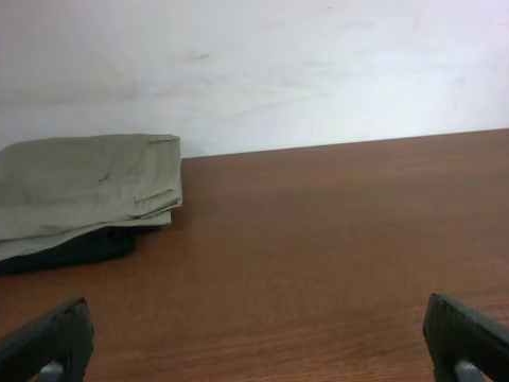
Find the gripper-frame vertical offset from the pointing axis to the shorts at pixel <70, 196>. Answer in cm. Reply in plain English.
For the arm to point straight at the shorts at pixel <70, 196>, its up/down shift in the gripper frame is 11.7 cm down.
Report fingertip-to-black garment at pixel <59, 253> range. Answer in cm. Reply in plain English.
Distance from the claw tips to the black garment at pixel <59, 253> is estimated at 36.9 cm.
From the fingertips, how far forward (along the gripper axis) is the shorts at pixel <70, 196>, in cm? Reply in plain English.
Along where the gripper points, the separation between its tips and the shorts at pixel <70, 196> is 30.0 cm.
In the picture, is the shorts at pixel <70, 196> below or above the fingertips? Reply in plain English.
In the picture, the shorts at pixel <70, 196> is above the fingertips.
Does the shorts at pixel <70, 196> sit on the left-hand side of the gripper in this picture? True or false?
true
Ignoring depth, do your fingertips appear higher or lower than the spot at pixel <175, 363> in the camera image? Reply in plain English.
In the camera image, the fingertips appear higher than the spot at pixel <175, 363>.
